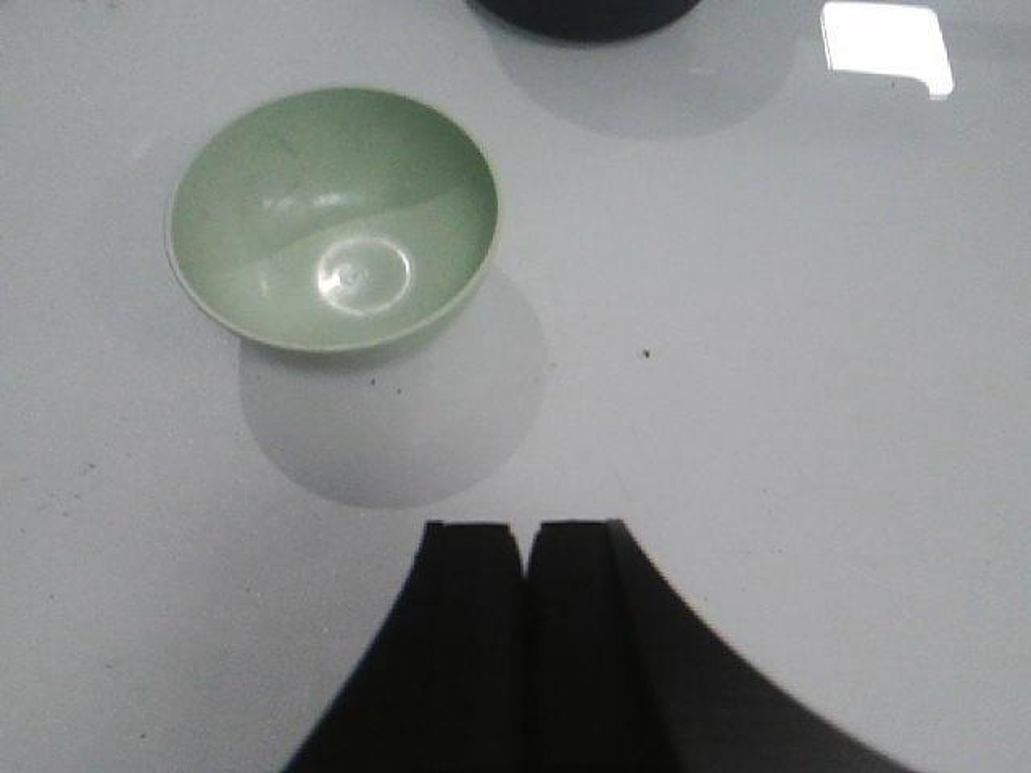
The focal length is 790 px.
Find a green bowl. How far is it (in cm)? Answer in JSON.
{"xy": [334, 218], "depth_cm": 40.1}
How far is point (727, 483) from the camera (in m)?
0.34
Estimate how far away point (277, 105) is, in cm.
36.4
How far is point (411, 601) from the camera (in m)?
0.09
